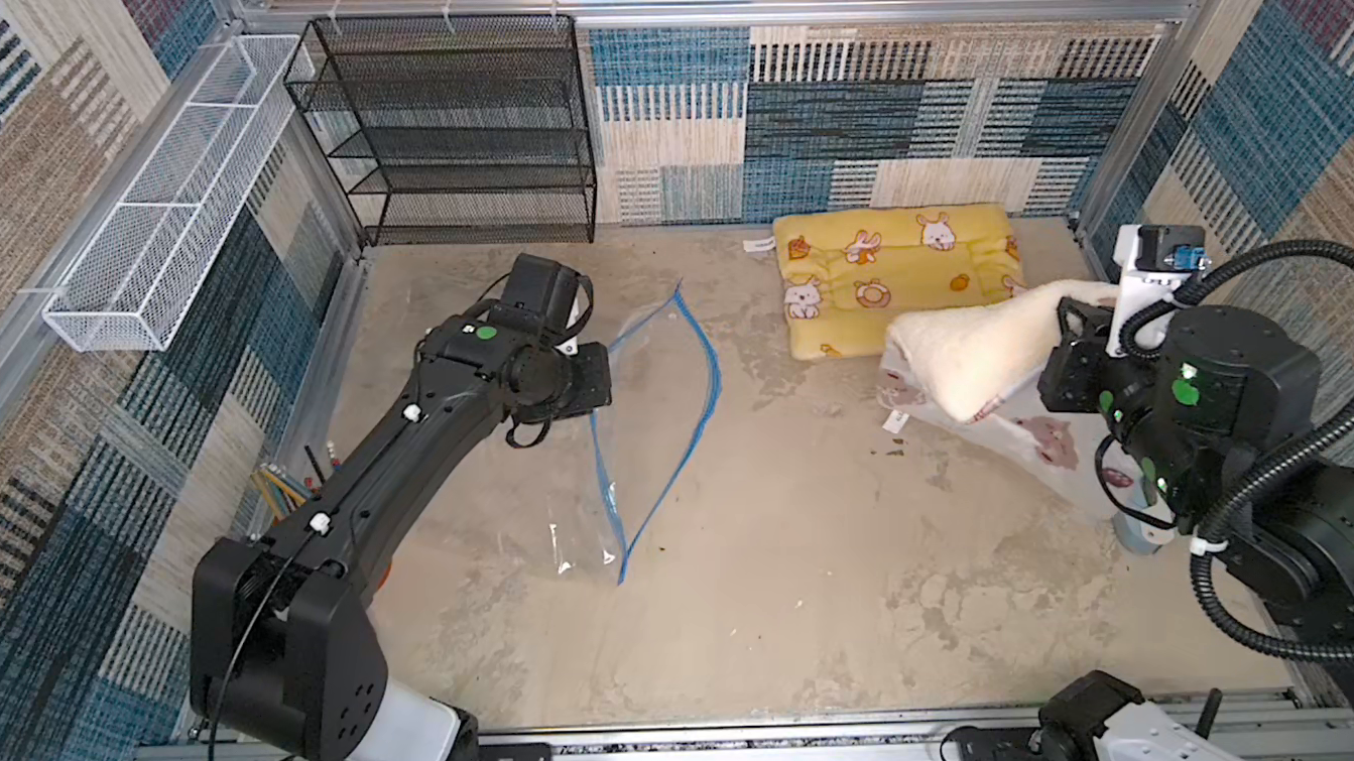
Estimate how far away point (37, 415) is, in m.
0.665
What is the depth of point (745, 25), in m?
1.000
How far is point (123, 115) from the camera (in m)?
0.770
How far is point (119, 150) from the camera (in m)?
0.763
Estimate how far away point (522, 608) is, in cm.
86.4
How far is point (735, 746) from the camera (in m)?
0.785
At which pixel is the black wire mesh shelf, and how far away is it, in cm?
(441, 130), 110.8 cm
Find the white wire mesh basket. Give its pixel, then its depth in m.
(139, 279), 0.718 m
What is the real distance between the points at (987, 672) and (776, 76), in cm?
77.7
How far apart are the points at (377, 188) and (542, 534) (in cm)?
61.9
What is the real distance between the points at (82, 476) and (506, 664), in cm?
44.8
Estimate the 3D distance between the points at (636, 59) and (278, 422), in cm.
69.6
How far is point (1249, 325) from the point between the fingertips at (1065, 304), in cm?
20.0
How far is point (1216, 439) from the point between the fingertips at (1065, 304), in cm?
21.2
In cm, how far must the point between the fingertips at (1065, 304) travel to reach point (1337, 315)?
38.9
